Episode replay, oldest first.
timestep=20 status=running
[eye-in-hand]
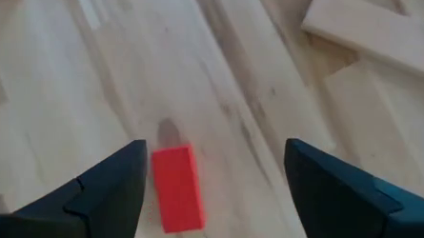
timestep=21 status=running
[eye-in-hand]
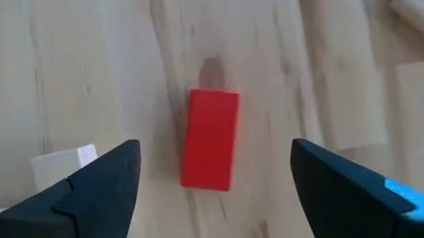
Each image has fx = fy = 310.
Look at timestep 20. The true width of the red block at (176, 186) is three centimetres.
